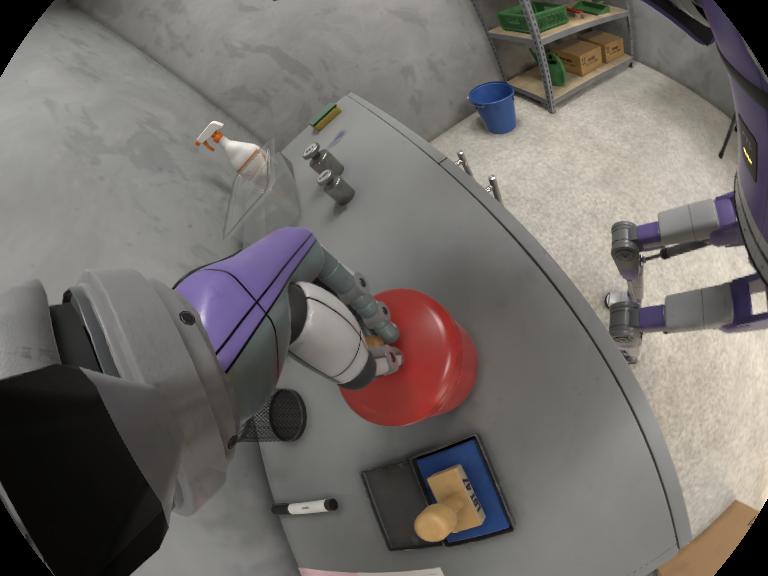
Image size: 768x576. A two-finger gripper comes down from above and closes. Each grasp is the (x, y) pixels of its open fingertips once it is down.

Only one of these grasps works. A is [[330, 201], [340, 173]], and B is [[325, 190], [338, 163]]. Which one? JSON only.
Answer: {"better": "A", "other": "slips"}

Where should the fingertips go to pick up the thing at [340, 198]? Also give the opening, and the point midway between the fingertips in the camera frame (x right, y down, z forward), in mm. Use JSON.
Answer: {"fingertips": [[324, 199], [347, 174]], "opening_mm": 58, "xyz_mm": [-82, -172, 422]}

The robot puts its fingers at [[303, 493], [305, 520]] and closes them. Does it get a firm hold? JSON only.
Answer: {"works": true}

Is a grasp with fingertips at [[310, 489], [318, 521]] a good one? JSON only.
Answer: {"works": true}

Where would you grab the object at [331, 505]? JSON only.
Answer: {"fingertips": [[299, 495], [307, 518]]}

